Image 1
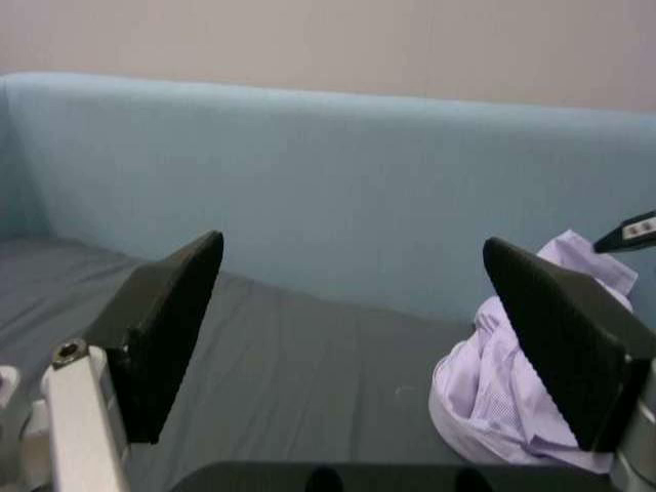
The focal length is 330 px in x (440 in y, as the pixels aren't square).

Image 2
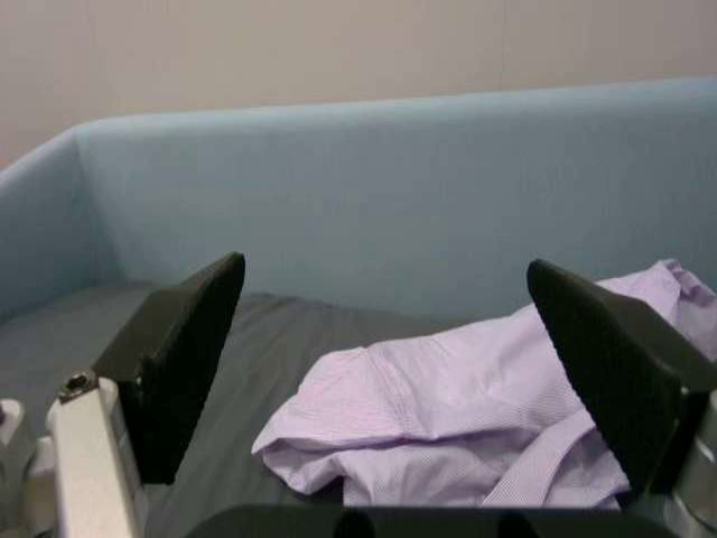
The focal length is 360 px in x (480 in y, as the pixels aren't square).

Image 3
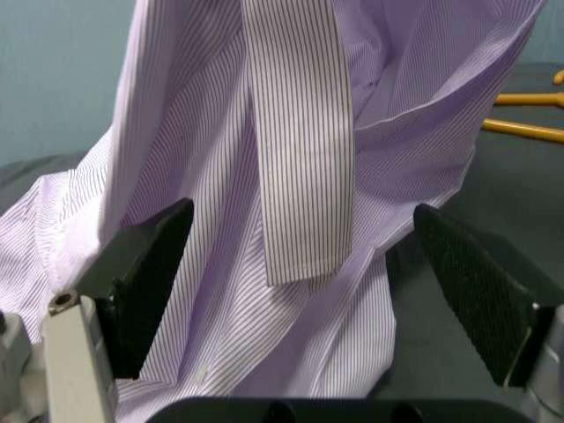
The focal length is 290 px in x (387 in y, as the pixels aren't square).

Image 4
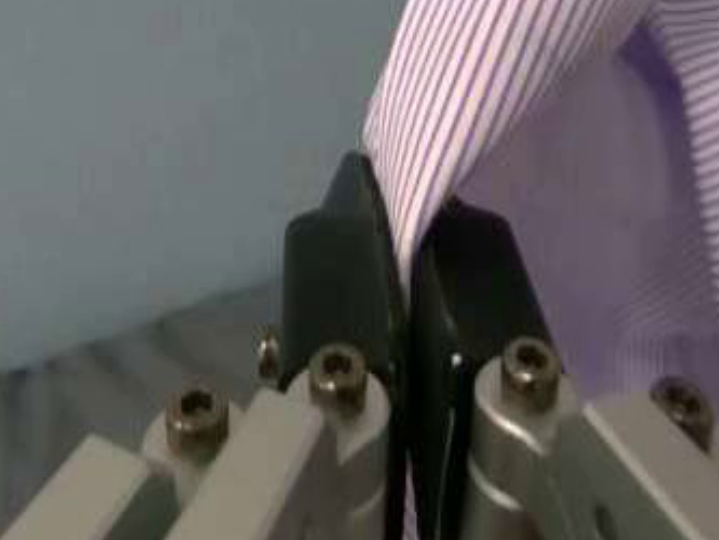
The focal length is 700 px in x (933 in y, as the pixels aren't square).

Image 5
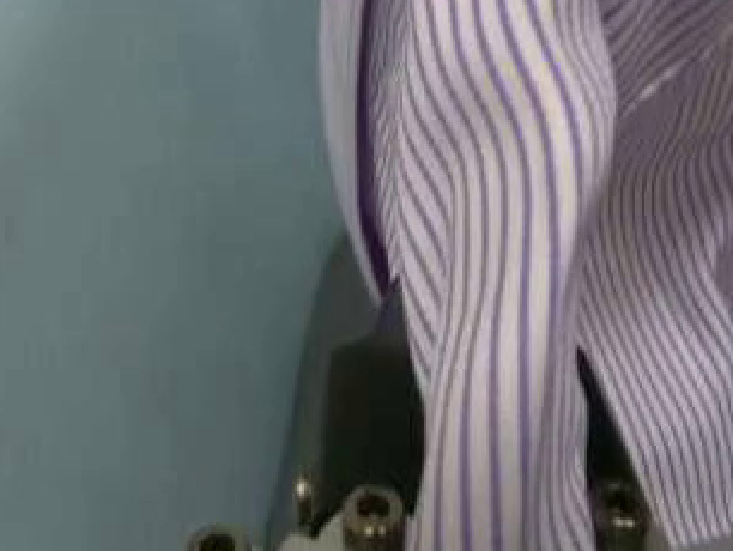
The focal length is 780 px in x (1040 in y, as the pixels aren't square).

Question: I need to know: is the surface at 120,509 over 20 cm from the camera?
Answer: yes

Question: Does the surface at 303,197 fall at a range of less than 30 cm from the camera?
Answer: no

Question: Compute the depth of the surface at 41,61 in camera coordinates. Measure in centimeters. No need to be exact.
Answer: 51

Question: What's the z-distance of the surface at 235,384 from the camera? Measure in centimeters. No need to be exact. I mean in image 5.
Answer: 67

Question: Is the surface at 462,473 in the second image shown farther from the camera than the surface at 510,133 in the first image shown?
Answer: no

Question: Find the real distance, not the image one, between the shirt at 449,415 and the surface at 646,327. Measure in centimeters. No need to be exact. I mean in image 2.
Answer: 37

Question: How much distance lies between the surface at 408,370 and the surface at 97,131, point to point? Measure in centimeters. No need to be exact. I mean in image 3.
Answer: 72

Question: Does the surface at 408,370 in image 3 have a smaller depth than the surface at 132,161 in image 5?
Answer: yes

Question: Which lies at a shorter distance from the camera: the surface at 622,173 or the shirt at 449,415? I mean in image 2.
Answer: shirt at 449,415

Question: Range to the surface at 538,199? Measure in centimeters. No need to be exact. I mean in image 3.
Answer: 28

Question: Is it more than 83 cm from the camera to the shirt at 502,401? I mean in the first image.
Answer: no

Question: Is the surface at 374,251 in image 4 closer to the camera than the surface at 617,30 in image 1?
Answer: yes

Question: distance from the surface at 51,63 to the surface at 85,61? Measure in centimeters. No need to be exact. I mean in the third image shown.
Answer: 7

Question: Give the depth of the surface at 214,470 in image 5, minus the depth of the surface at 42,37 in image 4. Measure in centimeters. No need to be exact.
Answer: 22

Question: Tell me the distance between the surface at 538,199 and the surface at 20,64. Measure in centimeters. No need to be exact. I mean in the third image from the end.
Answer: 88

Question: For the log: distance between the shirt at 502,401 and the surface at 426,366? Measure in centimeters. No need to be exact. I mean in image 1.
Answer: 17

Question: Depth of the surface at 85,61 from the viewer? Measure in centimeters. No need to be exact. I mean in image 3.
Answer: 59

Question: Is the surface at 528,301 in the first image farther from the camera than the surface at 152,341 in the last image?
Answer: no

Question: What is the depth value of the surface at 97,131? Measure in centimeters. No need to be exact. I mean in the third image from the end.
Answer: 65

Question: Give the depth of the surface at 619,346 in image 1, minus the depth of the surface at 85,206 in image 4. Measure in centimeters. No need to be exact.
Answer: -41

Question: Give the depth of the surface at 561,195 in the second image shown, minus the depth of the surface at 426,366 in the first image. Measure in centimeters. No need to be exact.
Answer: 16

